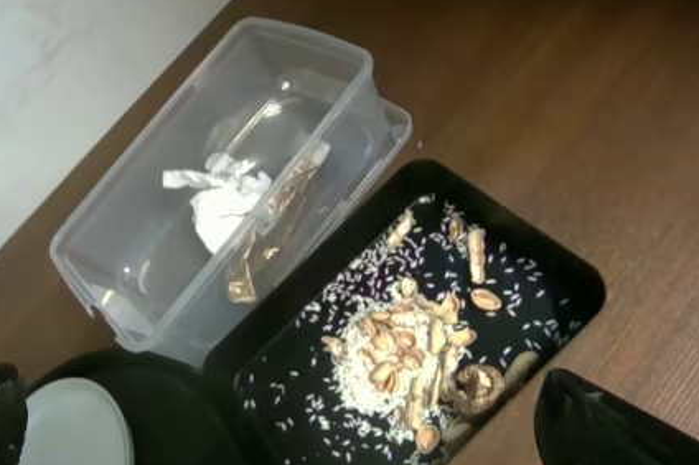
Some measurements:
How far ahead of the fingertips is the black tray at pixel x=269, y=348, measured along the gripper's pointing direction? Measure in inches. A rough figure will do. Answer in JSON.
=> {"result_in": 12}
